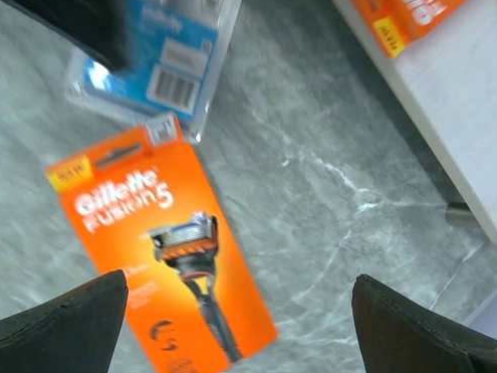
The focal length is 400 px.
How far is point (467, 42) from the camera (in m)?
0.306
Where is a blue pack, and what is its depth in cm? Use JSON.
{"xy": [179, 33], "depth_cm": 28.0}
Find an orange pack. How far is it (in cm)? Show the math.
Pixel: (139, 202)
Opposite edges: (108, 140), (225, 369)
Apparent size = sqrt((225 - 108)^2 + (369 - 140)^2) = 257 px
Physical size ≈ 19.7 cm
Distance from the camera = focal length * physical size / apparent size = 400 * 19.7 / 257 = 30.7 cm
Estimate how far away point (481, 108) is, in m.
0.318
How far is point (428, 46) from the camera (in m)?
0.295
